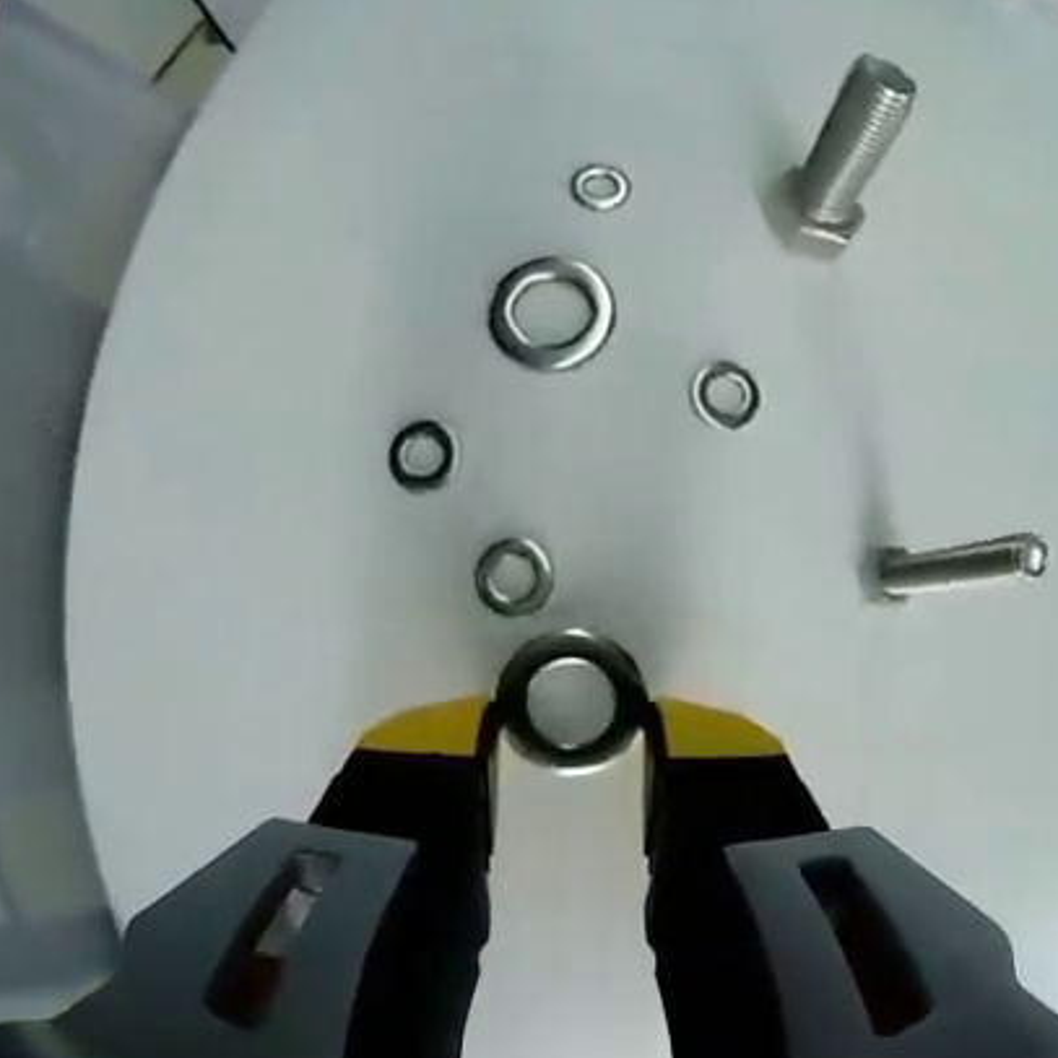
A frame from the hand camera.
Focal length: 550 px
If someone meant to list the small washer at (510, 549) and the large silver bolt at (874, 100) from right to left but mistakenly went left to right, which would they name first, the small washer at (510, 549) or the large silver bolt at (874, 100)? The small washer.
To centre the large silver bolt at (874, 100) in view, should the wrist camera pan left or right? Right.
